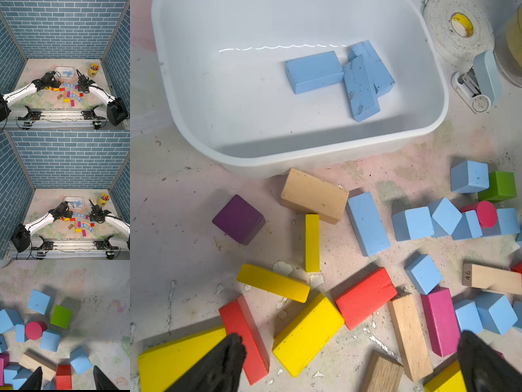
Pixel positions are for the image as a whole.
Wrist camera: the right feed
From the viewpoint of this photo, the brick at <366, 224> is 224 millimetres away.
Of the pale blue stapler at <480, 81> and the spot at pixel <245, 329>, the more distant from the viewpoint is the pale blue stapler at <480, 81>.
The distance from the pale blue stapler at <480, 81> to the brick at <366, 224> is 241 millimetres.
